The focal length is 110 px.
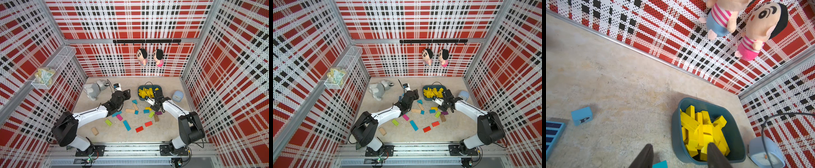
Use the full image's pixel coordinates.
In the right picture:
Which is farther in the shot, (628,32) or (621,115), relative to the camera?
(628,32)

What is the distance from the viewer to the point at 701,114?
0.33 m

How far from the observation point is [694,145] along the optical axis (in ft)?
0.90

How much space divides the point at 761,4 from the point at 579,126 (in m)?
0.58

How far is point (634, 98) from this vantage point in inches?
12.23

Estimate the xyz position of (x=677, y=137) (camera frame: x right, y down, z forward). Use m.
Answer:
(-0.006, 0.120, 0.258)

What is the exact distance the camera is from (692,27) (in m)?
0.44

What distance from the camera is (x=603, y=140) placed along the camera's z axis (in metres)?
0.22

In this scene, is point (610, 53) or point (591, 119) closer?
point (591, 119)

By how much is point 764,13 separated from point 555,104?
0.56 meters

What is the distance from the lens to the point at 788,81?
0.58 metres

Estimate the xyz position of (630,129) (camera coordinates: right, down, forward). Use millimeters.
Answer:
(-122, 103, 260)

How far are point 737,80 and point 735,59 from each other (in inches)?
6.19

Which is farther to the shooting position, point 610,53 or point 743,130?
point 743,130

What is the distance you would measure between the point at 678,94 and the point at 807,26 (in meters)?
0.58

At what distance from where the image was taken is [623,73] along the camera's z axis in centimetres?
34.0

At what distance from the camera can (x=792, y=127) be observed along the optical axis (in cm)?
51.9
